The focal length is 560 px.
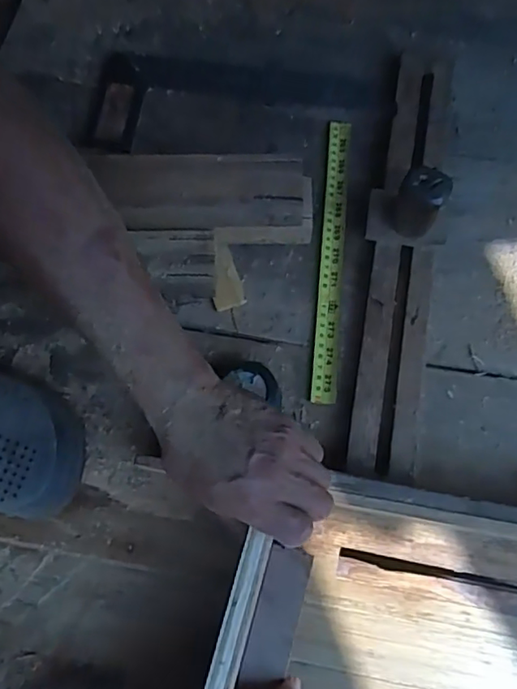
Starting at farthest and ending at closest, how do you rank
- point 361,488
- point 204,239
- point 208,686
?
point 204,239, point 361,488, point 208,686

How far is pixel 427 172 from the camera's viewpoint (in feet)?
1.56

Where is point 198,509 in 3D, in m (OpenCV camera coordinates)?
(-0.051, 0.139, 0.469)

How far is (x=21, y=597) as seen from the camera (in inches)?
17.83

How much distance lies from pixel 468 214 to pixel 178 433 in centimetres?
37.6

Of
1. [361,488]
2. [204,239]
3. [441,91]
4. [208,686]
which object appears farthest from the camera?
[441,91]

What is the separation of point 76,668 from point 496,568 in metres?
0.34

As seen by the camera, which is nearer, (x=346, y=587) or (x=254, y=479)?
(x=254, y=479)

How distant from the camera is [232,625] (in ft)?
1.18

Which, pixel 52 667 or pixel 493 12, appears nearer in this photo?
pixel 52 667

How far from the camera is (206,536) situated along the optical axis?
0.46 metres

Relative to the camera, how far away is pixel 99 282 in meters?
0.35

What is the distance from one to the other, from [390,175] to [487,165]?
10.9 cm

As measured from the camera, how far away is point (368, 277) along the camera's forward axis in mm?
534

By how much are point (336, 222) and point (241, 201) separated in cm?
14.0

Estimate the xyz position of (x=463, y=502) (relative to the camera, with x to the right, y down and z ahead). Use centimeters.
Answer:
(15.4, 11.9, 41.8)

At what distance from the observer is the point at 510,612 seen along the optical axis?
443 millimetres

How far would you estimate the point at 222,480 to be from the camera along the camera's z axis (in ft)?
1.18

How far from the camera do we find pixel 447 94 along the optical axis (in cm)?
61.0

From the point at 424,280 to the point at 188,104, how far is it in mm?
326

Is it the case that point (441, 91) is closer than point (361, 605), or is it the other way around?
point (361, 605)

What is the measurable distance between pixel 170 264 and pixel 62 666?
332mm

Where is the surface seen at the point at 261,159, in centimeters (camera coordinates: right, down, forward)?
(0.3, -15.8, 48.1)
